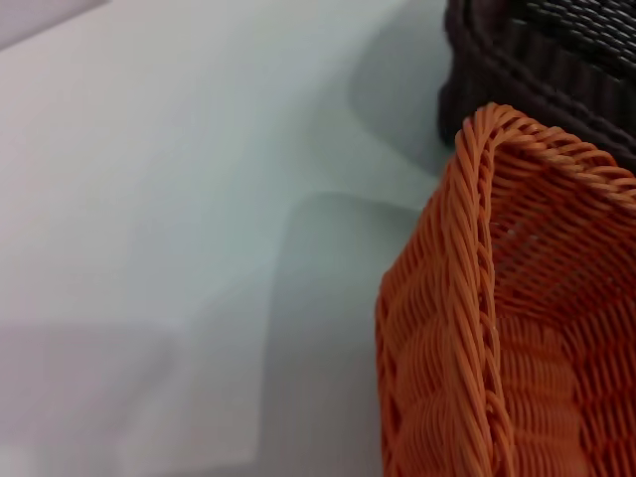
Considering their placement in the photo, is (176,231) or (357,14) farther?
(357,14)

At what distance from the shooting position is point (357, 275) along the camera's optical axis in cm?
35.5

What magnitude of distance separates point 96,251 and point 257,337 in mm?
97

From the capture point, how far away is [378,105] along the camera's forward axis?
429 millimetres

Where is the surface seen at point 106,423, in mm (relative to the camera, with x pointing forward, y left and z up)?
(285, 95, -85)

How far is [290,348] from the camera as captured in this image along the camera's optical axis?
323 mm

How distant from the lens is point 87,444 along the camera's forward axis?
0.279m

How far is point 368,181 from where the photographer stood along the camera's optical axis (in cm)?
39.4

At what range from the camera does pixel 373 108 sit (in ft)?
1.399

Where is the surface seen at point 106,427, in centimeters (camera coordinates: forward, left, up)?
(28.4, 9.5, -8.7)

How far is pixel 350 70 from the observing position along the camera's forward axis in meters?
0.439

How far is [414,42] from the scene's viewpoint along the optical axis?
1.541 ft

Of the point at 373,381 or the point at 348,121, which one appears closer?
the point at 373,381

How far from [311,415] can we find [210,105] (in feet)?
0.674

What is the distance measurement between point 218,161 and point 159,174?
3.6 cm

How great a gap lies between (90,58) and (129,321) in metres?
0.183
